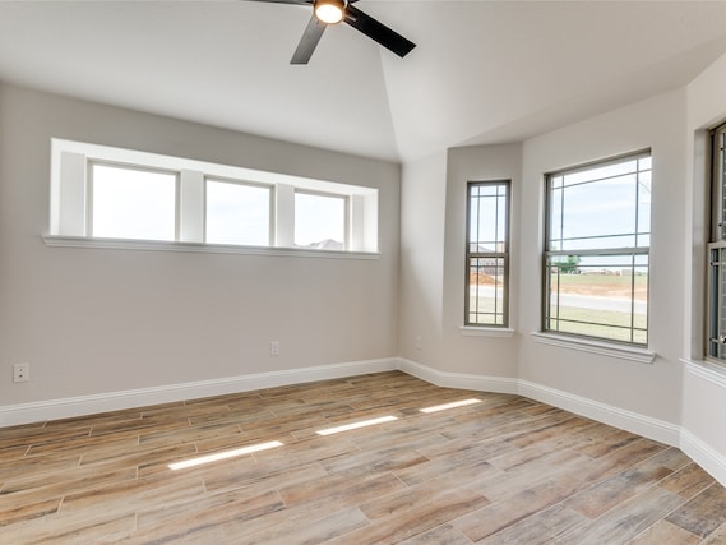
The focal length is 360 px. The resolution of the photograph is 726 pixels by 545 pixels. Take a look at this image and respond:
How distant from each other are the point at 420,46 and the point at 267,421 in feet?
10.3

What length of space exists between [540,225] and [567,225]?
22 cm

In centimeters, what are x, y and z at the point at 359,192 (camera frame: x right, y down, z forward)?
(-5, -96, 436)

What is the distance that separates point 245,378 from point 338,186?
227cm

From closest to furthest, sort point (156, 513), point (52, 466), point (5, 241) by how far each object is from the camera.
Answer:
point (156, 513)
point (52, 466)
point (5, 241)

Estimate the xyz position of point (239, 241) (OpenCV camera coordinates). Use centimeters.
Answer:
(-127, -31, 374)

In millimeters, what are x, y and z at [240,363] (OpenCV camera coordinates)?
(-1177, 871, 3498)

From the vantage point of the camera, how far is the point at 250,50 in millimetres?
2740

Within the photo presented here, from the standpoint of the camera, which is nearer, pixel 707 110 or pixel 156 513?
pixel 156 513

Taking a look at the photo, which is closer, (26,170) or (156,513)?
(156,513)

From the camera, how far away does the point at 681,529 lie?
1.69 metres

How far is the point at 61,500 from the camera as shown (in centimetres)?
181

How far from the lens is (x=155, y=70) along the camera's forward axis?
2.73 meters

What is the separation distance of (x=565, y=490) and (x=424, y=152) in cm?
321

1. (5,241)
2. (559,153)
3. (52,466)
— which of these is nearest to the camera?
(52,466)

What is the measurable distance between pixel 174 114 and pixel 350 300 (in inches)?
96.3

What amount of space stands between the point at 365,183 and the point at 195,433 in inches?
116

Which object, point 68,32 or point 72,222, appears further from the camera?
point 72,222

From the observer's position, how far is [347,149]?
397 centimetres

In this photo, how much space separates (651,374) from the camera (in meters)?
2.64

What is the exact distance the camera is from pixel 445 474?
2108mm

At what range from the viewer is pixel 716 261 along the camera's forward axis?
92.0 inches

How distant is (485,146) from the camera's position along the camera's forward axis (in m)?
3.63
